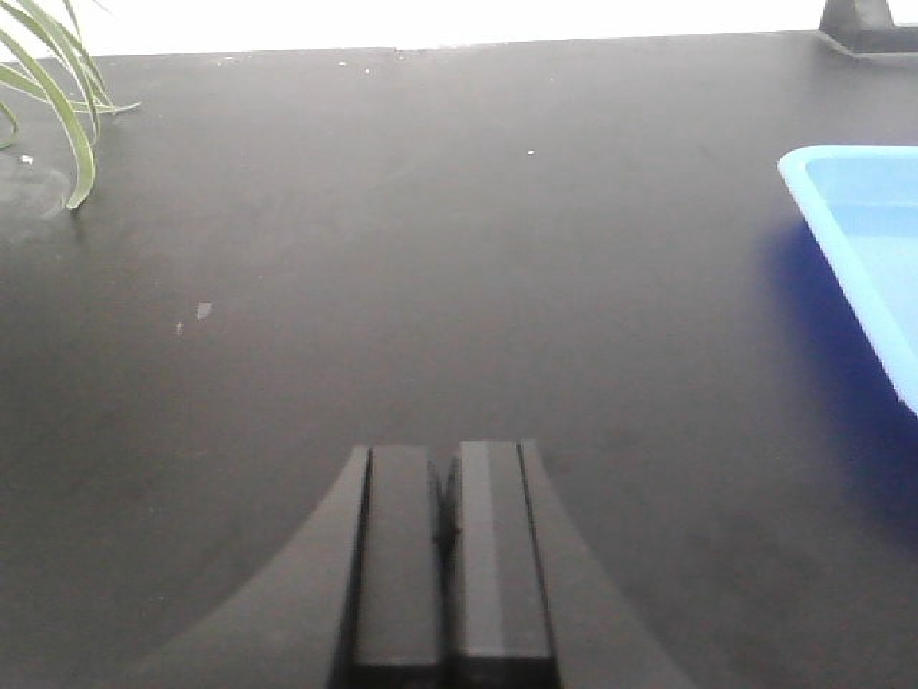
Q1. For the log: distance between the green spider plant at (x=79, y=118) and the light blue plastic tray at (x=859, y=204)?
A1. 60.1cm or so.

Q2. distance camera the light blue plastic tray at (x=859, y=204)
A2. 43.9cm, roughly.

